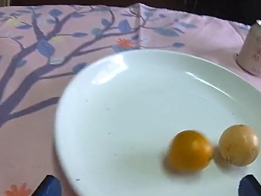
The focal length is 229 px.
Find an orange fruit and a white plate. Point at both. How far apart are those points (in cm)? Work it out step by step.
Orange fruit: at (190, 156), depth ≈ 18.0 cm
White plate: at (115, 93), depth ≈ 25.1 cm
Offset in the image plane ≈ 9.0 cm
Depth offset = 25.1 − 18.0 = 7.1 cm
Distance = √(offset in the image plane² + depth offset²) = √(9.0² + 7.1²) = 11.5 cm
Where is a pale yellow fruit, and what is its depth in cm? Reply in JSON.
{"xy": [238, 145], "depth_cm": 19.8}
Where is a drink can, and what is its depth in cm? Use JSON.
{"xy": [260, 53], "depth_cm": 35.5}
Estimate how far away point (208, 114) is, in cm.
26.9
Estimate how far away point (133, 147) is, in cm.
21.1
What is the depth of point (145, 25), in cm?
42.0
